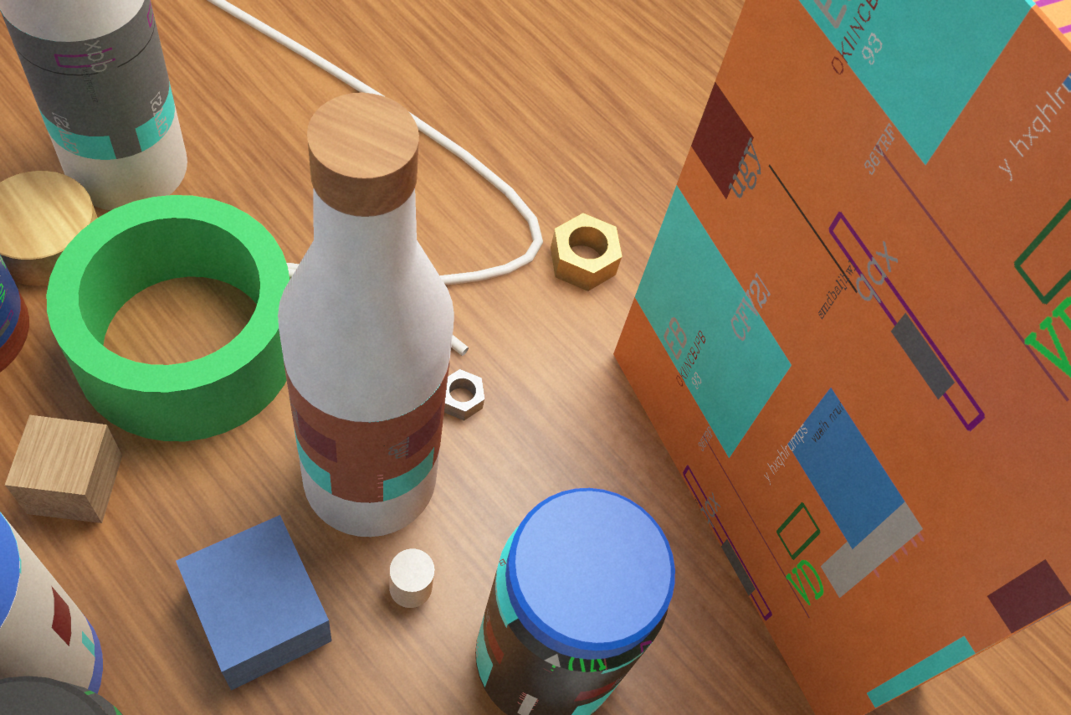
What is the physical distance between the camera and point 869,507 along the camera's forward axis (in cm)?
37.5

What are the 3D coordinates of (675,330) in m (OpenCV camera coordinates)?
(0.060, -0.012, 0.469)

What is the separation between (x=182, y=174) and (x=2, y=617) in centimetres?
28.9

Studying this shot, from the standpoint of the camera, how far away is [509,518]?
1.618 feet

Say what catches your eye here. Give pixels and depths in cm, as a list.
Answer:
- cap (411,578): 45.1 cm

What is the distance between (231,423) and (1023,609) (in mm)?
332

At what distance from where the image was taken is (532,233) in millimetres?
568

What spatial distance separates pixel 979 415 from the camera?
30.8cm

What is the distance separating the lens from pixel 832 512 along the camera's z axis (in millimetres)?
399

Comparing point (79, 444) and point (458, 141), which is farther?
point (458, 141)

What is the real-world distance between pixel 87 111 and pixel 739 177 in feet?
0.960

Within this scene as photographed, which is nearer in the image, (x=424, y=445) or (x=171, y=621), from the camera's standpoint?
(x=424, y=445)

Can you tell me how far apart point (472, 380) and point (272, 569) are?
5.15 inches

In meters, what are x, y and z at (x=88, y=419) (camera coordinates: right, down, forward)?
(-0.201, 0.028, 0.492)

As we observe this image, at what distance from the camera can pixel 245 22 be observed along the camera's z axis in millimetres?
618

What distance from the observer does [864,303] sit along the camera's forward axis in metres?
0.340

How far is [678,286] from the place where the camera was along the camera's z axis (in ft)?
1.484

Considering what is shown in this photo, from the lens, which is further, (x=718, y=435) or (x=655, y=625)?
(x=718, y=435)
